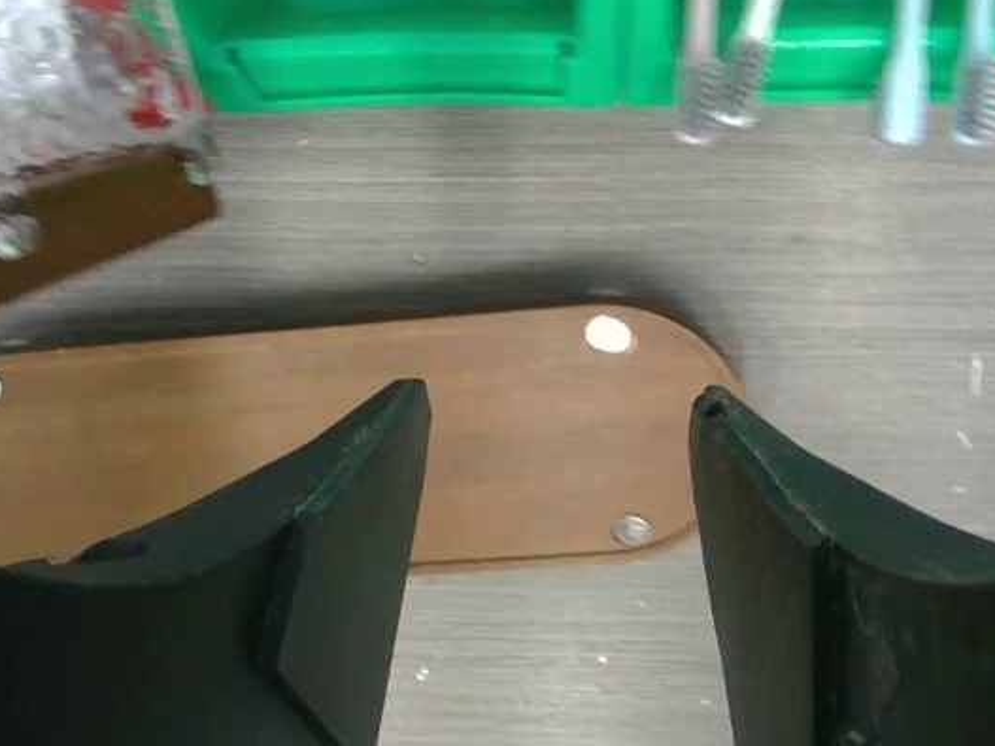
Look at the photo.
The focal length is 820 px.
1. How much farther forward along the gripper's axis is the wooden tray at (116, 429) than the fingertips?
7 centimetres.
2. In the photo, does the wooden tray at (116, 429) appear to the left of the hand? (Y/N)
Y.
